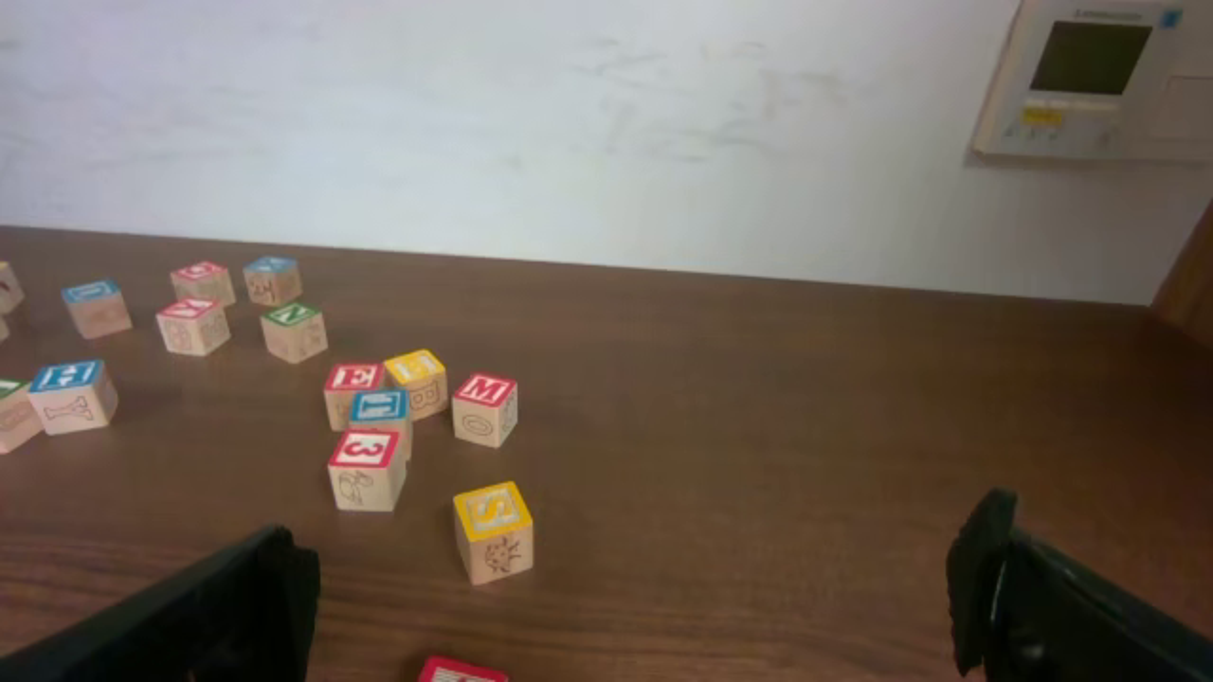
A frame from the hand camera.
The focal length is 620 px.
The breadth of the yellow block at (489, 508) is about 3.0cm.
